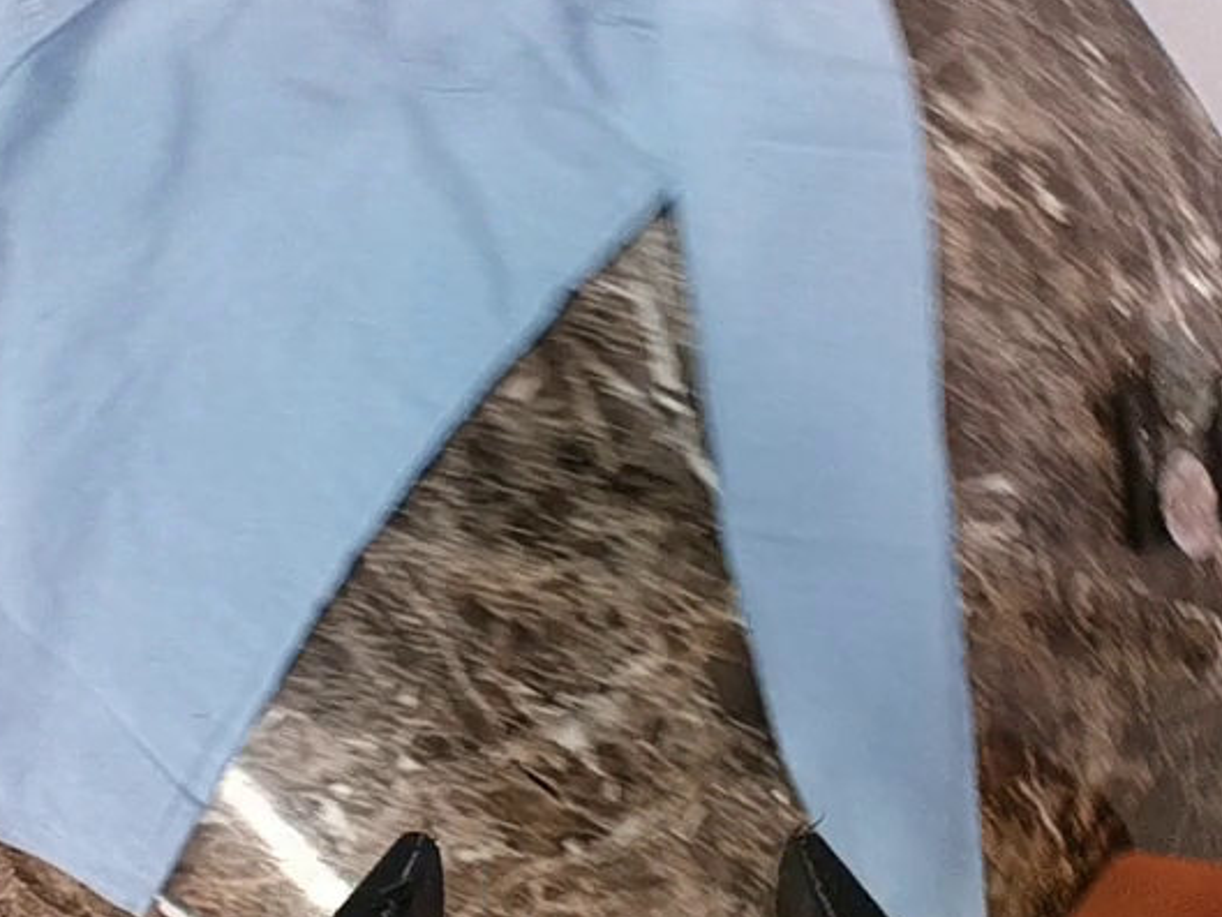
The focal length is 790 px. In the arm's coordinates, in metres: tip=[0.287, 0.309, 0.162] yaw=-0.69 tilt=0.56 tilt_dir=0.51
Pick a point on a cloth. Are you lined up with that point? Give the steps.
Cloth: pixel (248, 185)
Spot straight below the gripper: (506, 675)
Error right in the picture: about -0.086 m
Error up in the picture: about 0.152 m
Picture right, in the arm's axes = (cos(yaw), sin(yaw)) = (cos(-0.69), sin(-0.69)) = (0.771, -0.637)
Picture up, in the arm's axes = (-sin(yaw), cos(yaw)) = (0.637, 0.771)
Move = error right * picture right + error up * picture up = -0.086 * (0.771, -0.637) + 0.152 * (0.637, 0.771) = (0.031, 0.172) m
Goal = tip + move = (0.287, 0.309) + (0.031, 0.172) = (0.318, 0.481) m
Distance to move = sqrt(0.031^2 + 0.172^2) = 0.175 m
Lined up (within 0.02 m)? 0.175 >= 0.02, so no
